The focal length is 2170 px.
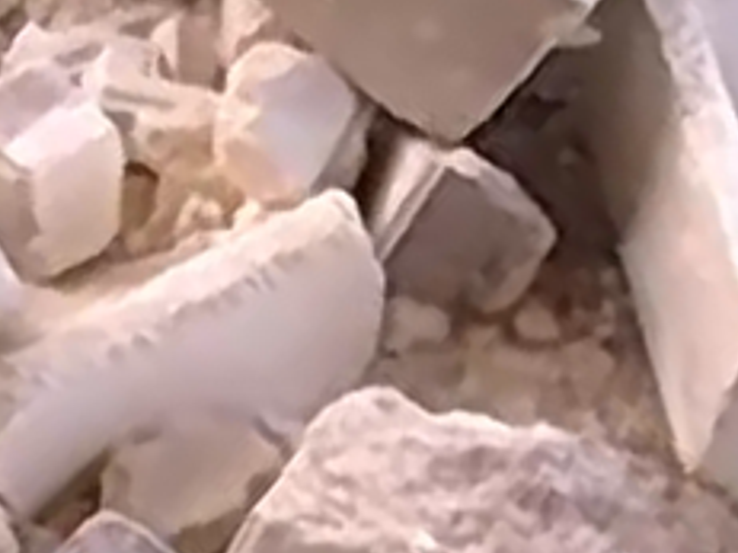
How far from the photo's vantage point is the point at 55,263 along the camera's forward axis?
0.837 m

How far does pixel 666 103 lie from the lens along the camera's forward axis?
0.851 meters

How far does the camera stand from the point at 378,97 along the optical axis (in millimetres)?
879

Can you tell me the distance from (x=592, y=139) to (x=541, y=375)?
0.112 meters

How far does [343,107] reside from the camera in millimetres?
871

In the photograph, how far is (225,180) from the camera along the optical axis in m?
0.875

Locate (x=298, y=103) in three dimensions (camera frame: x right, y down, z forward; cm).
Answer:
(-2.8, -6.9, 85.9)

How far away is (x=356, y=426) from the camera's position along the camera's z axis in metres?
0.752

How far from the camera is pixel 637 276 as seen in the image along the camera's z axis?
887 millimetres

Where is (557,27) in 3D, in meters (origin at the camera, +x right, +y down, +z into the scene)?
(0.072, -0.095, 0.831)

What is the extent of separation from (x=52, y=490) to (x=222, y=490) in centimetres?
6.1

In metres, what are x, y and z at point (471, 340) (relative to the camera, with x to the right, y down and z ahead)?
(0.041, 0.026, 0.887)

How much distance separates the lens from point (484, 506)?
0.720 m

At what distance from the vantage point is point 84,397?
0.758 meters
